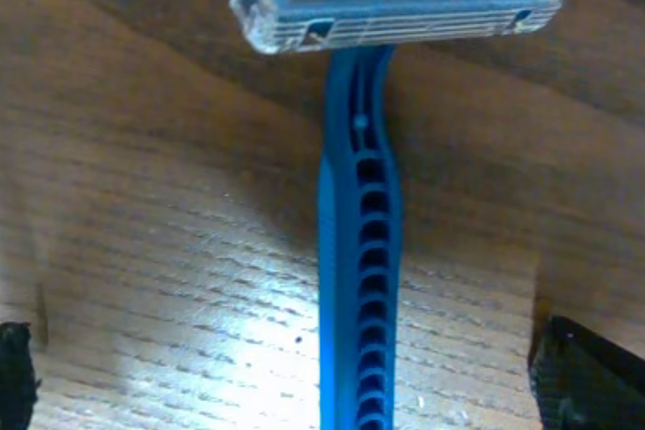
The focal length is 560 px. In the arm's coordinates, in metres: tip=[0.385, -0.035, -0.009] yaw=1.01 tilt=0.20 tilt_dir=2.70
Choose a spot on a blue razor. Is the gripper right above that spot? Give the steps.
Blue razor: pixel (358, 238)
Going straight down, the gripper lands at: (267, 337)
Error right in the picture: about 0.013 m
Error up in the picture: about 0.024 m
Picture right, in the arm's axes = (cos(yaw), sin(yaw)) = (cos(1.01), sin(1.01)) = (0.532, 0.847)
Picture up, in the arm's axes = (-sin(yaw), cos(yaw)) = (-0.847, 0.532)
Move = error right * picture right + error up * picture up = 0.013 * (0.532, 0.847) + 0.024 * (-0.847, 0.532) = (-0.013, 0.024) m
New position = tip + move = (0.385, -0.035) + (-0.013, 0.024) = (0.372, -0.011) m
Distance to move = sqrt((-0.013)^2 + 0.024^2) = 0.027 m
Lined up (within 0.02 m)? 0.027 >= 0.02, so no
